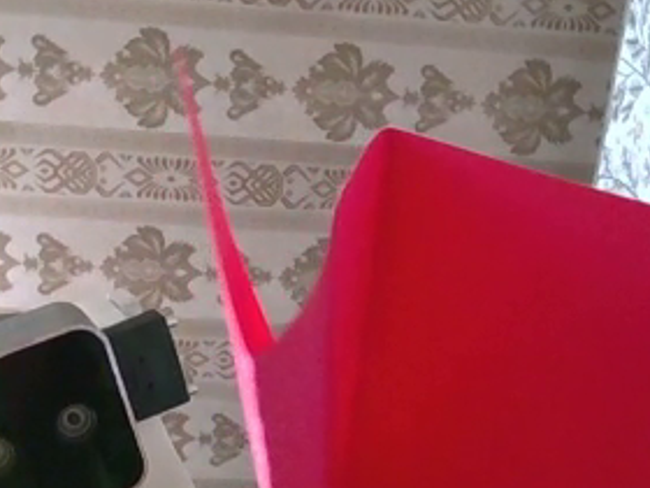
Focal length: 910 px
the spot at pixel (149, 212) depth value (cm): 67.1
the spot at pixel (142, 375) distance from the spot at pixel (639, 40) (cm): 43.1
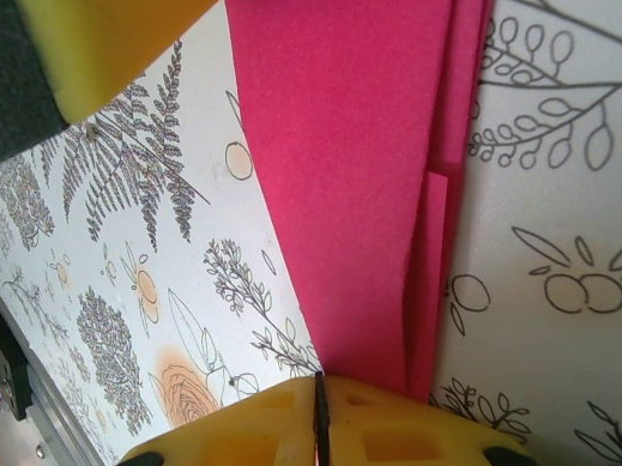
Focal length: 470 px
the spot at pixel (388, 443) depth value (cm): 7.2
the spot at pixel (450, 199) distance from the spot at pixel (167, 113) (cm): 7.3
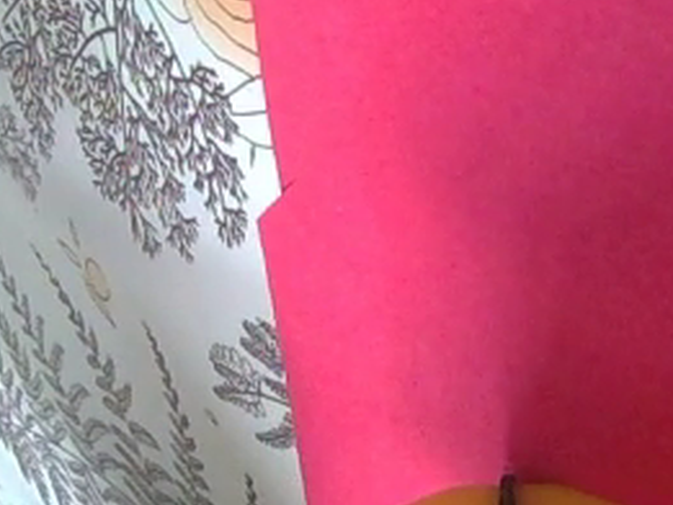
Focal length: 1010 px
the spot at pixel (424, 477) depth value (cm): 10.5
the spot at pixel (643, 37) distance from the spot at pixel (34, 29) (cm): 11.2
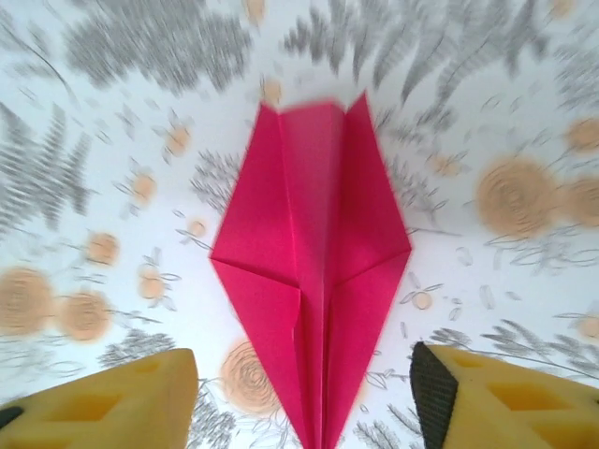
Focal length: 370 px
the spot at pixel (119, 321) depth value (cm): 20.7
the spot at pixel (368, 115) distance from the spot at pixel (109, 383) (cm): 18.1
